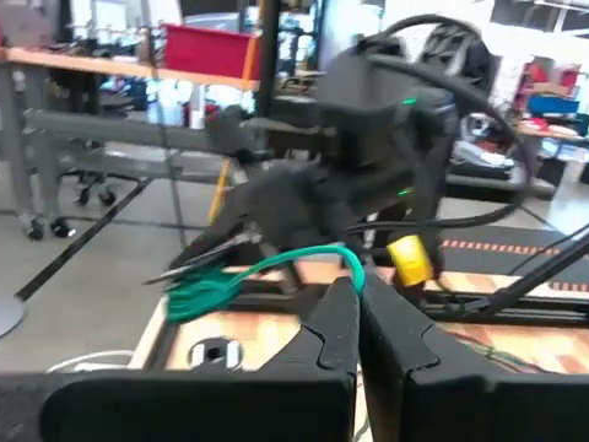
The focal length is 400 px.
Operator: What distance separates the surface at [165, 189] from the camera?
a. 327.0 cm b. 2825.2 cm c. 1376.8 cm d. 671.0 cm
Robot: a. 327.0 cm
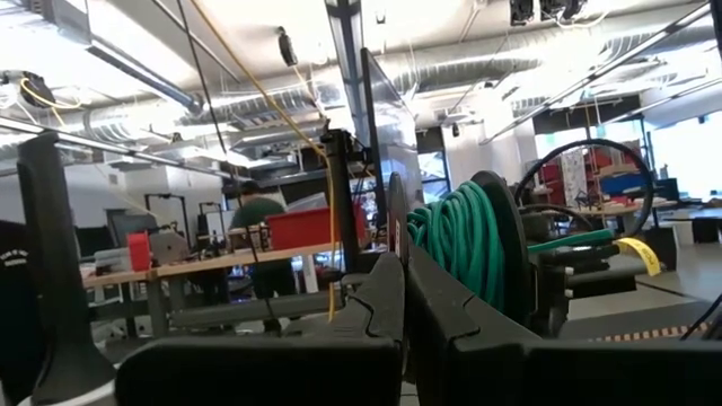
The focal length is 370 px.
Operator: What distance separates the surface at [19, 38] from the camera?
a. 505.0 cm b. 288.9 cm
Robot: b. 288.9 cm
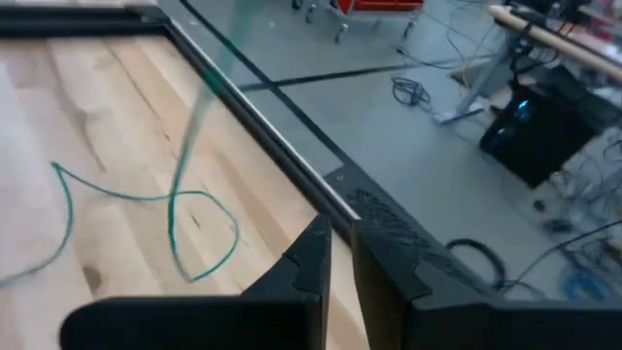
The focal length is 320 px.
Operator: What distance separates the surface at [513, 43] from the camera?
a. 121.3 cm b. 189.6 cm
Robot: b. 189.6 cm
